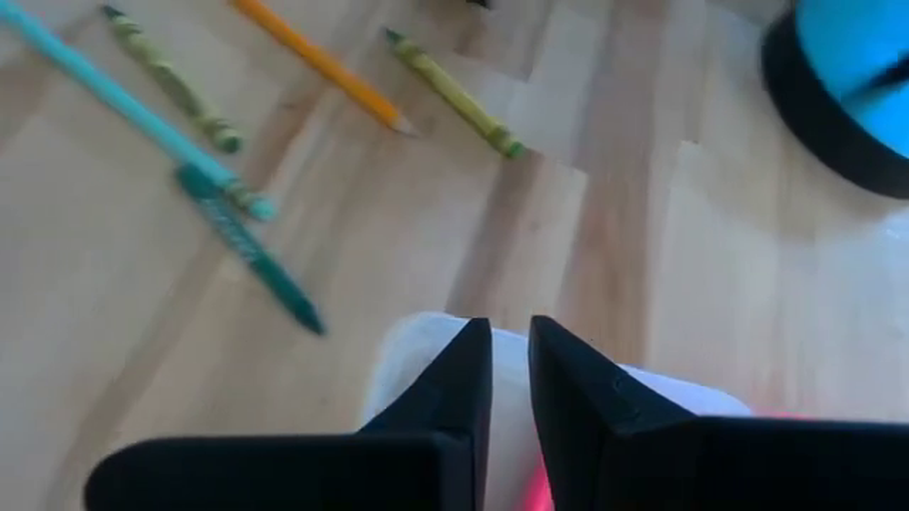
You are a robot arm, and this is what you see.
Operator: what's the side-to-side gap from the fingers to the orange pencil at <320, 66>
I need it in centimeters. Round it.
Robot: Left: 8 centimeters.
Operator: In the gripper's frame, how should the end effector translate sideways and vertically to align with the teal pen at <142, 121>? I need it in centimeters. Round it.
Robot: Left: 14 centimeters, up: 4 centimeters.
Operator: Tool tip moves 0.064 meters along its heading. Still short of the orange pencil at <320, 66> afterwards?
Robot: Yes.
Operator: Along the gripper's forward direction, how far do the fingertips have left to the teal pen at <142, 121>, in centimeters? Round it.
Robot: 10 centimeters.
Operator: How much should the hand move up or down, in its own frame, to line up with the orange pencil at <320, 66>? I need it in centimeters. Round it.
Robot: Up: 6 centimeters.
